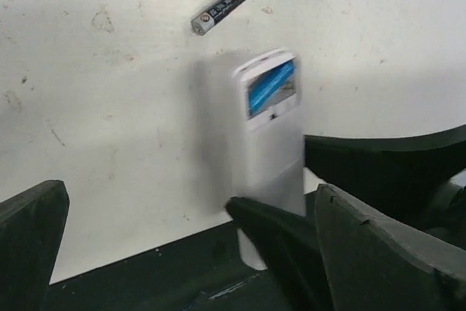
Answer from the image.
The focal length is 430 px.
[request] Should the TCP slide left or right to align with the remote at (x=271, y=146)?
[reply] right
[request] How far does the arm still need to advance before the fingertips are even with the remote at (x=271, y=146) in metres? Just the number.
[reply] 0.071
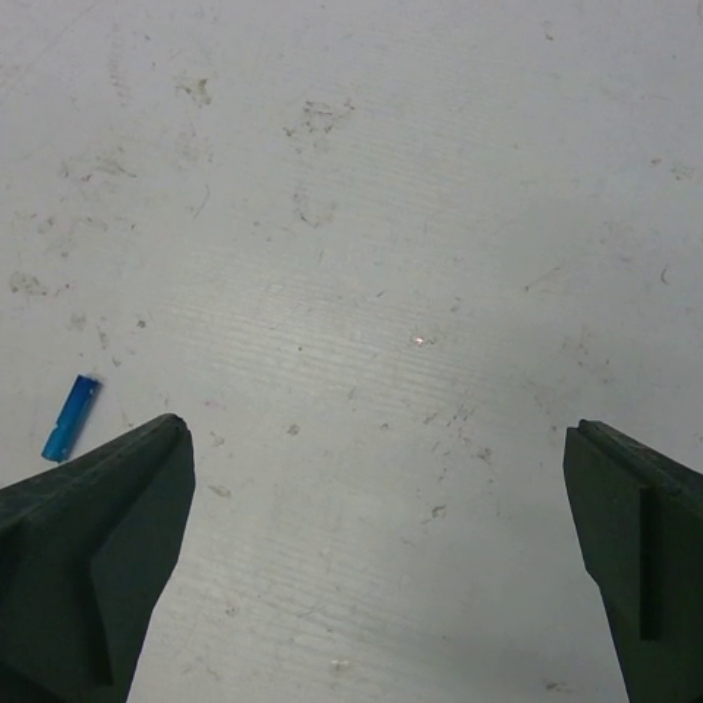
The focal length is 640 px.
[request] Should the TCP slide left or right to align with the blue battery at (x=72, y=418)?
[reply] left
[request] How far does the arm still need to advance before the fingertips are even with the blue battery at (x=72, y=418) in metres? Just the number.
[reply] 0.088
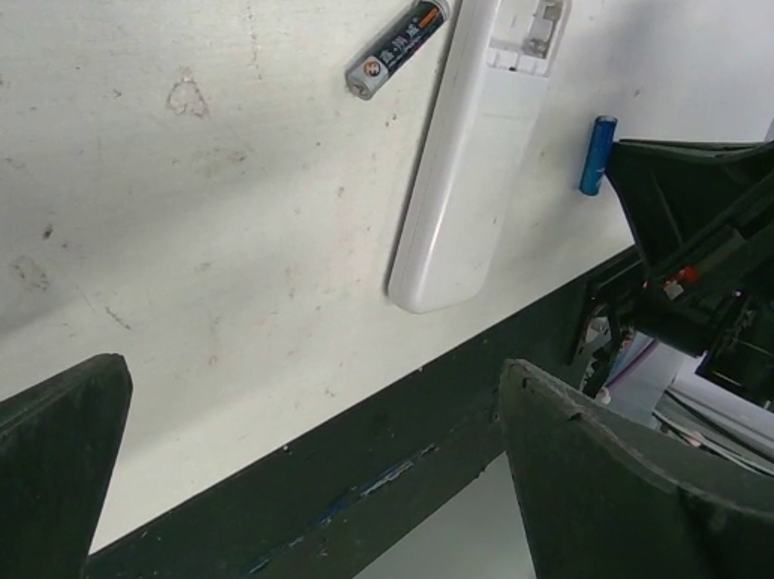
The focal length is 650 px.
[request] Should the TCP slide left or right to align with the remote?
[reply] right
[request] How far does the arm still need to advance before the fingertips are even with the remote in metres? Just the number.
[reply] 0.111
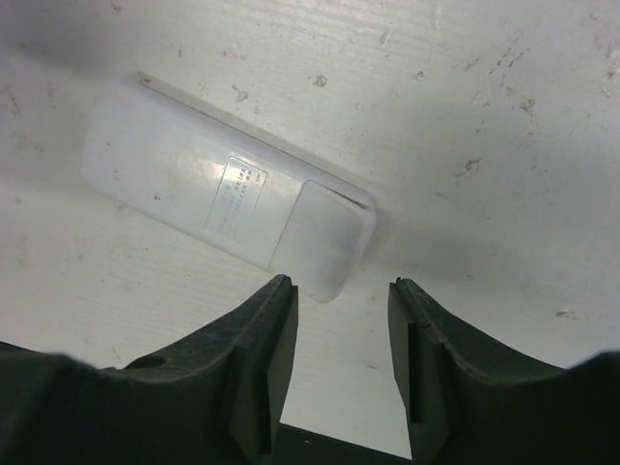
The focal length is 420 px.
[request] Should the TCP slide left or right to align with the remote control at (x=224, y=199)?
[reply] left
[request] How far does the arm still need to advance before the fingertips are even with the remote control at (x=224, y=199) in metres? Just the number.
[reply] 0.051
